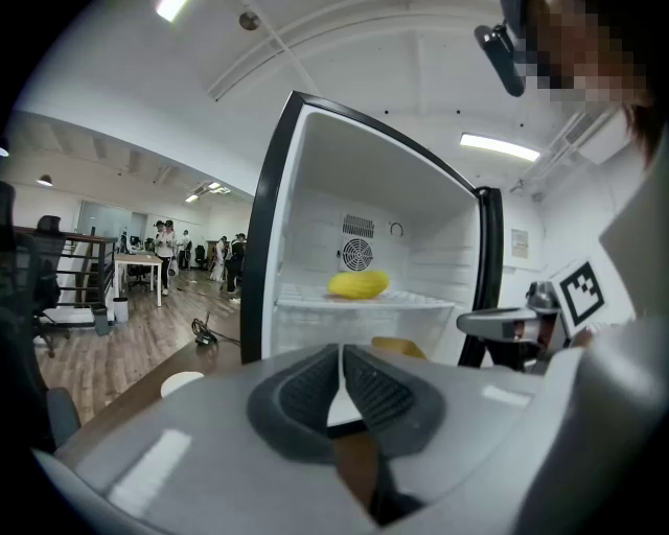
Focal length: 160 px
**What distance is there between the spot at pixel (254, 238) and the yellow corn cob at (360, 284)? No need to be exact. Say it as you would aloud.**
One hundred ninety millimetres

**What's the range from the camera to the spot at pixel (216, 230)? No need to be exact. Say it as you would aloud.**
Three thousand nine hundred twenty-five millimetres

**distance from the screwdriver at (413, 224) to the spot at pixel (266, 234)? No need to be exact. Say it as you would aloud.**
No screwdriver visible

